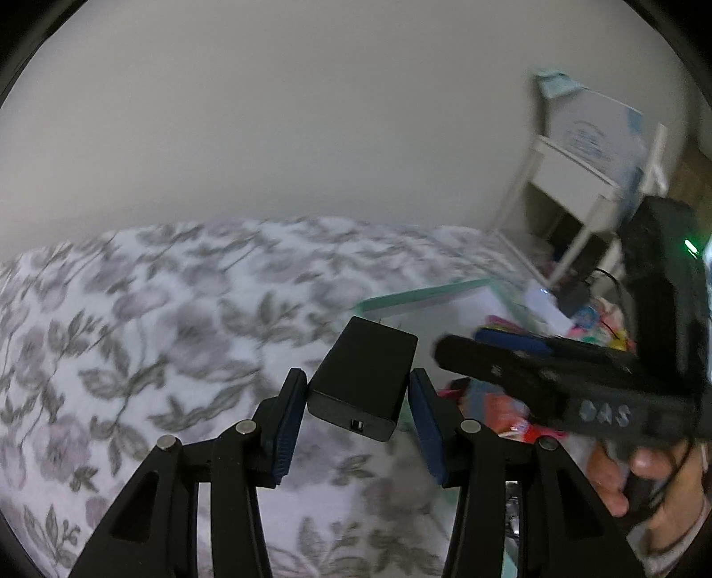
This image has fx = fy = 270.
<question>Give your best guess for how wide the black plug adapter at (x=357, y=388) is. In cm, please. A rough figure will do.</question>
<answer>4 cm.</answer>
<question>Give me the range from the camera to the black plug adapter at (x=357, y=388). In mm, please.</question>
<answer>109 mm.</answer>
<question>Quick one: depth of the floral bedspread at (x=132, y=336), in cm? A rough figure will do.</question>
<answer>18 cm.</answer>
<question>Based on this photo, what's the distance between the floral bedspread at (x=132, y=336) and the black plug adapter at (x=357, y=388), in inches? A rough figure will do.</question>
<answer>8 in.</answer>
